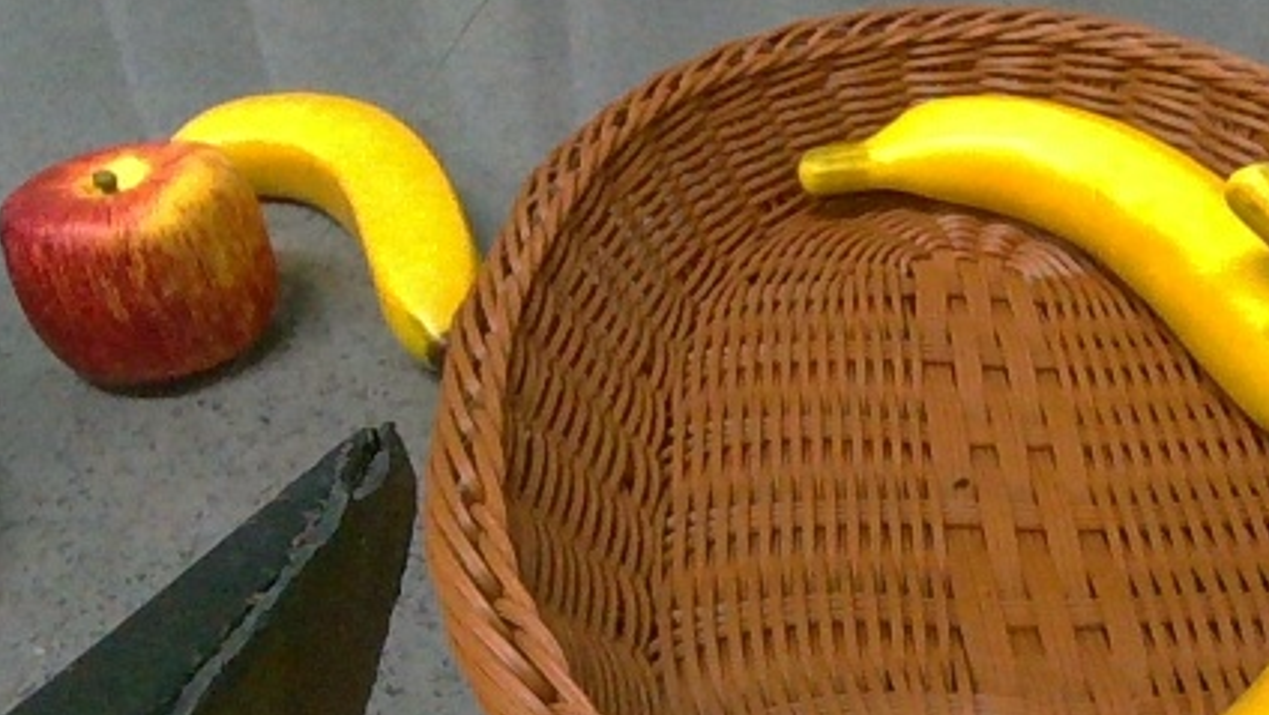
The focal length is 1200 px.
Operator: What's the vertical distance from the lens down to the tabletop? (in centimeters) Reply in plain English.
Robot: The camera is at 22.5 cm.
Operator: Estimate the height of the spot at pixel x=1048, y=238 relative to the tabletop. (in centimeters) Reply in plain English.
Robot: It's 1.7 cm up.
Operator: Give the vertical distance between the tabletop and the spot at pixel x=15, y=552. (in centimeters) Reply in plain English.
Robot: It's 0.0 cm up.
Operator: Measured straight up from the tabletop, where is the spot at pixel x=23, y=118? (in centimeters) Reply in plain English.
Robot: Its height is 0.0 cm.
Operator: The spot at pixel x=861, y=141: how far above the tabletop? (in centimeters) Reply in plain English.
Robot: Its height is 3.4 cm.
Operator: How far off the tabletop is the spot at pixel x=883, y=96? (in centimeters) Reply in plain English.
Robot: It's 4.7 cm up.
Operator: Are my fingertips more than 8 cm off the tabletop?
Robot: Yes
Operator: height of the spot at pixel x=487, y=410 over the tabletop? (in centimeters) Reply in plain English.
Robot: It's 6.6 cm up.
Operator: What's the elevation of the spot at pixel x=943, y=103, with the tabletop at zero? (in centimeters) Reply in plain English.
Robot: Its height is 4.9 cm.
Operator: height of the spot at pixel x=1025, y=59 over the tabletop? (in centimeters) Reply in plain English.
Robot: It's 5.9 cm up.
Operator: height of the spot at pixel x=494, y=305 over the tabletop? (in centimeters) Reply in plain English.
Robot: Its height is 6.4 cm.
